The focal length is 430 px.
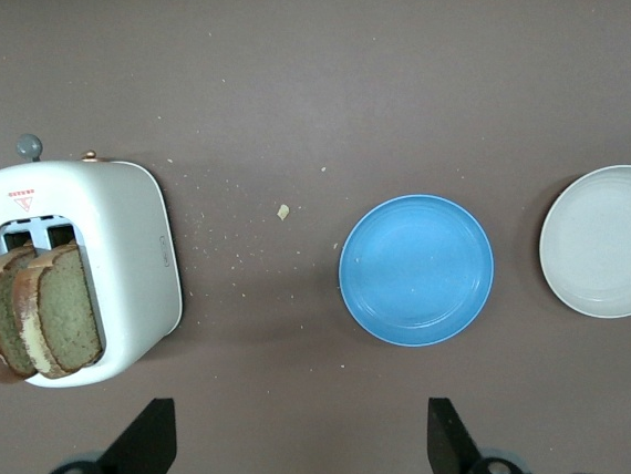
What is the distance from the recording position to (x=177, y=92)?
54.3 centimetres

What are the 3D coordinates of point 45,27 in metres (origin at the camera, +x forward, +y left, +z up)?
(0.537, 0.329, 0.256)

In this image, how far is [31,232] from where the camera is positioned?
0.412 metres

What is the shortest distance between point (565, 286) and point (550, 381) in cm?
14.2

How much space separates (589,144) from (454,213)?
7.78 inches

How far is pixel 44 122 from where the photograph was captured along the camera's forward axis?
55.2cm

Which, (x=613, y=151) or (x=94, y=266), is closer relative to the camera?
(x=94, y=266)

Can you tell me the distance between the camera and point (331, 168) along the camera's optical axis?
552mm

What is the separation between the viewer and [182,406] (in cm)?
60.0

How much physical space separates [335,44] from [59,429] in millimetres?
644

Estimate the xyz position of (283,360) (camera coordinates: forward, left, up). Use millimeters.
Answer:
(587, 43, -170)

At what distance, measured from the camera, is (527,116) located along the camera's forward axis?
0.536m

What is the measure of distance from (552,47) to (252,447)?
666 millimetres

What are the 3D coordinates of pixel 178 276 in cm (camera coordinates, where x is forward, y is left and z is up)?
(57.5, 18.1, -5.3)

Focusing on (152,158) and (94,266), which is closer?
(94,266)

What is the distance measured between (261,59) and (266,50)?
1.2 centimetres

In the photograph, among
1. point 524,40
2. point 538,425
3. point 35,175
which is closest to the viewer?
point 35,175

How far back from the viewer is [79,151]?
0.556m

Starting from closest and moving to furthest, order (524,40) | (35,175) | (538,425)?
(35,175)
(524,40)
(538,425)

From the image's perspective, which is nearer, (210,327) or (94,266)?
(94,266)

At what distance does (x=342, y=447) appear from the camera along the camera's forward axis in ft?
1.977

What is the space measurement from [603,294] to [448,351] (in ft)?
0.712

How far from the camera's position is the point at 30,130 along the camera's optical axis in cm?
55.4
